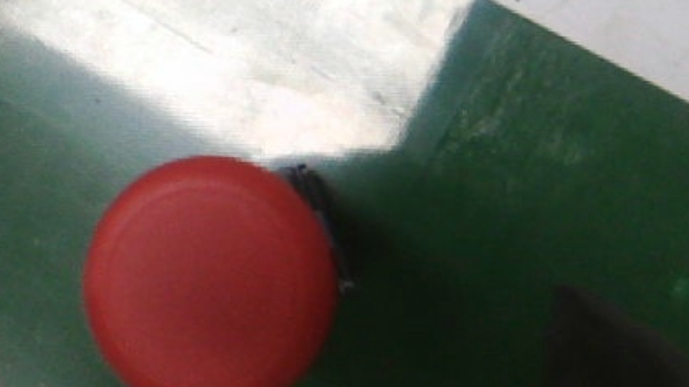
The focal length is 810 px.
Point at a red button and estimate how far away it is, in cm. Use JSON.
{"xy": [209, 280], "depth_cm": 12.3}
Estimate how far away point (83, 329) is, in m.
0.193
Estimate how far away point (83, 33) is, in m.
0.199
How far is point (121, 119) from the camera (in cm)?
19.6
